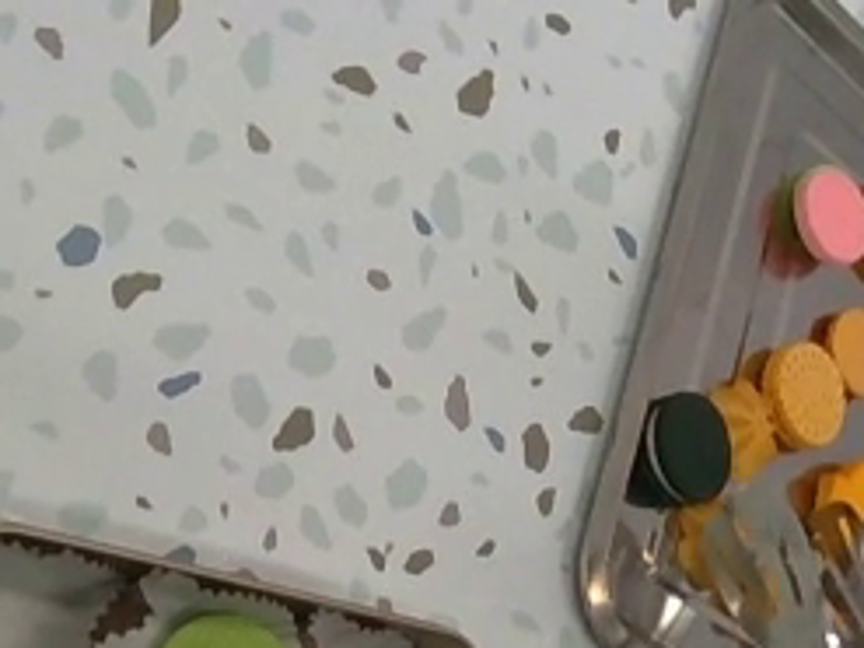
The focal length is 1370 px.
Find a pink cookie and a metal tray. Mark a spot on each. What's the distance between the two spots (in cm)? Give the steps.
Pink cookie: pixel (823, 201), depth ≈ 61.6 cm
Metal tray: pixel (802, 89), depth ≈ 63.8 cm
Gap across the image ≈ 5.8 cm
Depth gap = 63.8 - 61.6 = 2.2 cm
Distance = √(gap across the image² + depth gap²) = √(5.8² + 2.2²) = 6.2 cm
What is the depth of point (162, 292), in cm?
44.2
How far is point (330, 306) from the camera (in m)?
0.48
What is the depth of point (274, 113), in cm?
47.3
